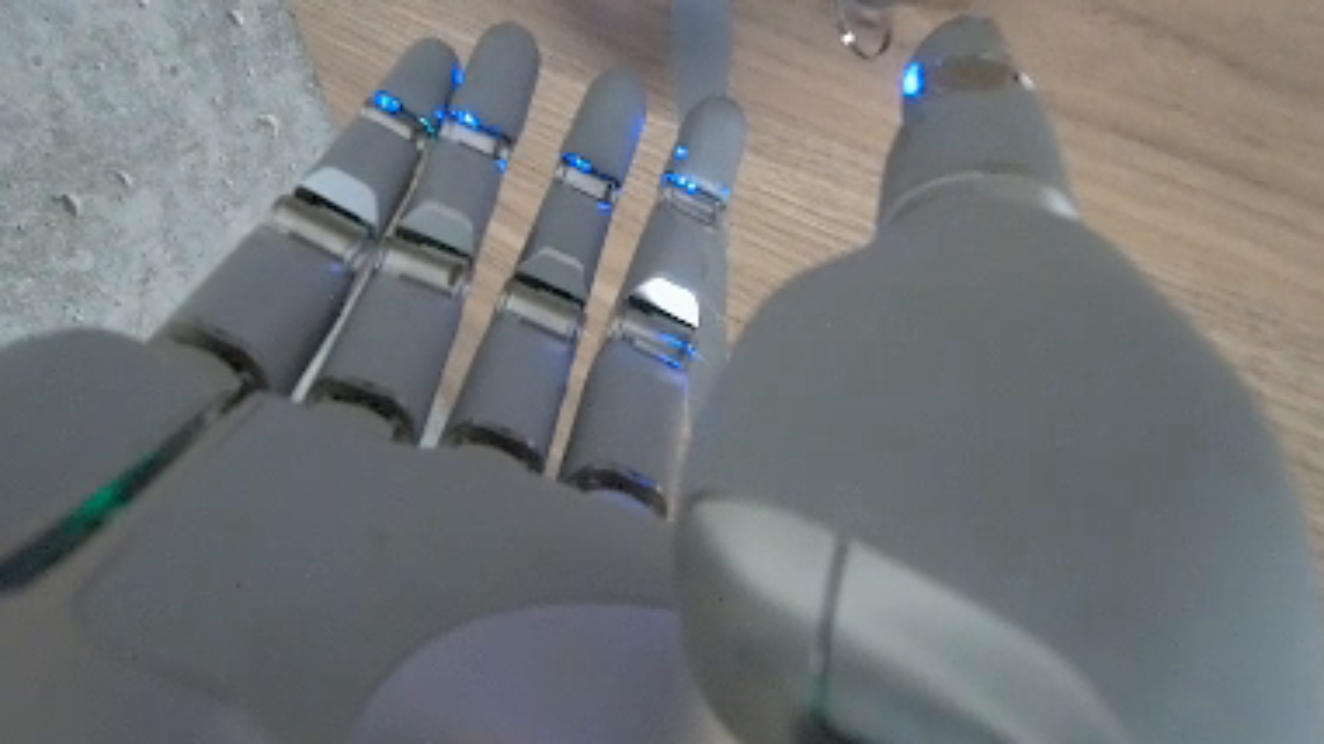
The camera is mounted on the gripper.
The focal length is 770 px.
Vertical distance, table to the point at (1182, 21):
0.0 centimetres
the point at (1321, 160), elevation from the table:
0.0 centimetres
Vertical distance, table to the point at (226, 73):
3.6 centimetres
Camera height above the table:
15.5 centimetres
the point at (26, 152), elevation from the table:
11.5 centimetres
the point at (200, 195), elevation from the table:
7.0 centimetres
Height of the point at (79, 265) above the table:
12.4 centimetres
